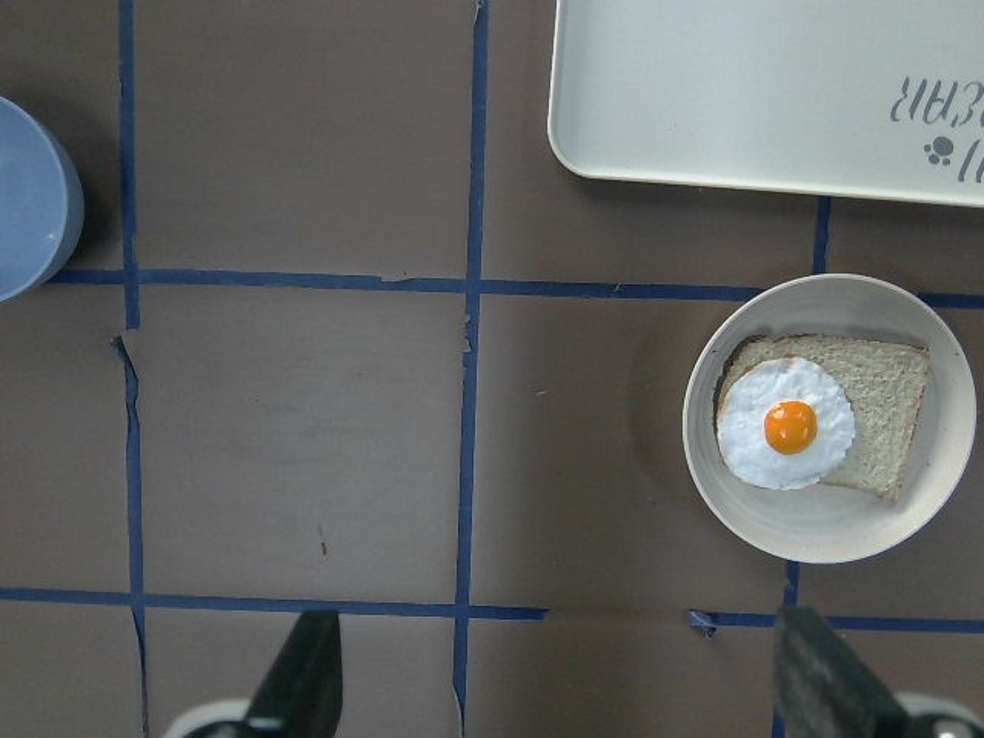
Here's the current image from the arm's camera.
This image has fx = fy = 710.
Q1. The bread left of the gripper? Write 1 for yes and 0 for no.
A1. 0

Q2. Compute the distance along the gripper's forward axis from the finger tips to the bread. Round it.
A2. 0.33 m

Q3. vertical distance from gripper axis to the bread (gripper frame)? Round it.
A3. up by 0.02 m

